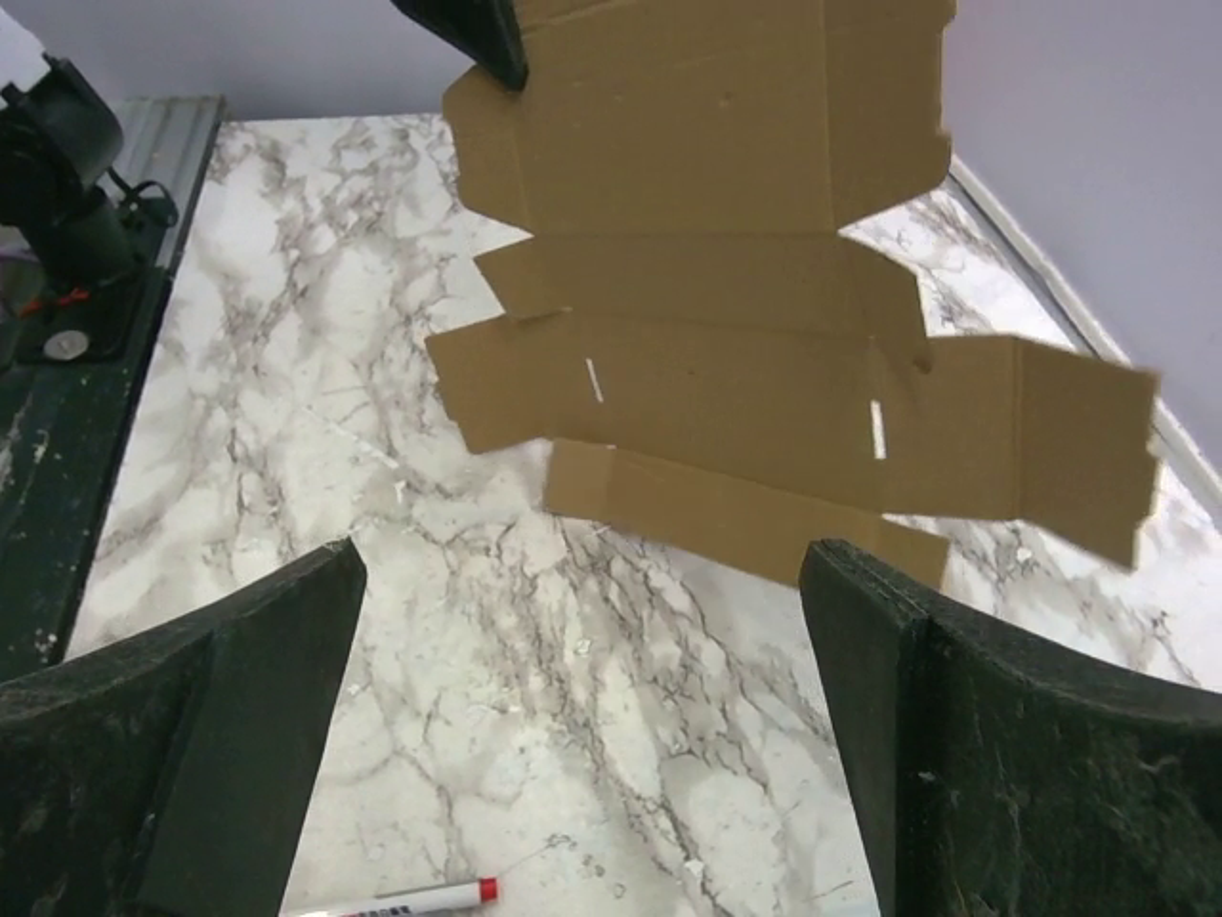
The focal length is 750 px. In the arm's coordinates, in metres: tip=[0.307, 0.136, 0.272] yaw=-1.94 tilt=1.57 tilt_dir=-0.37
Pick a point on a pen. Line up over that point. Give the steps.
Pen: at (464, 889)
Going straight down, the gripper lands at: (560, 854)
Offset right in the image ≈ -0.042 m
Offset up in the image ≈ -0.015 m
Image right, in the arm's axes = (cos(yaw), sin(yaw)) = (cos(-1.94), sin(-1.94)) = (-0.361, -0.933)
Image up, in the arm's axes = (-sin(yaw), cos(yaw)) = (0.933, -0.361)
Move = offset right × image right + offset up × image up = -0.042 × (-0.361, -0.933) + (-0.015) × (0.933, -0.361) = (0.001, 0.045) m
Goal = tip + move = (0.307, 0.136) + (0.001, 0.045) = (0.308, 0.181) m
Length of the move = √(0.001² + 0.045²) = 0.045 m
Lined up to begin with (within 0.02 m)? 0.045 ≥ 0.02, so no
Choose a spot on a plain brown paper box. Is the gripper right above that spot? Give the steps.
Plain brown paper box: at (684, 153)
Going straight down, the gripper lands at: (560, 854)
Offset right in the image ≈ 0.040 m
Offset up in the image ≈ 0.204 m
Image right, in the arm's axes = (cos(yaw), sin(yaw)) = (cos(-1.94), sin(-1.94)) = (-0.361, -0.933)
Image up, in the arm's axes = (-sin(yaw), cos(yaw)) = (0.933, -0.361)
Move = offset right × image right + offset up × image up = 0.040 × (-0.361, -0.933) + 0.204 × (0.933, -0.361) = (0.176, -0.111) m
Goal = tip + move = (0.307, 0.136) + (0.176, -0.111) = (0.483, 0.025) m
Length of the move = √(0.176² + (-0.111)²) = 0.208 m
Lined up (within 0.02 m)? 0.208 ≥ 0.02, so no
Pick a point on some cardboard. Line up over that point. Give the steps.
Cardboard: at (749, 526)
Going straight down, the gripper lands at: (560, 854)
Offset right in the image ≈ 0.092 m
Offset up in the image ≈ 0.139 m
Image right, in the arm's axes = (cos(yaw), sin(yaw)) = (cos(-1.94), sin(-1.94)) = (-0.361, -0.933)
Image up, in the arm's axes = (-sin(yaw), cos(yaw)) = (0.933, -0.361)
Move = offset right × image right + offset up × image up = 0.092 × (-0.361, -0.933) + 0.139 × (0.933, -0.361) = (0.096, -0.136) m
Goal = tip + move = (0.307, 0.136) + (0.096, -0.136) = (0.403, 0.000) m
Length of the move = √(0.096² + (-0.136)²) = 0.166 m
Lined up to begin with (within 0.02 m)? 0.166 ≥ 0.02, so no
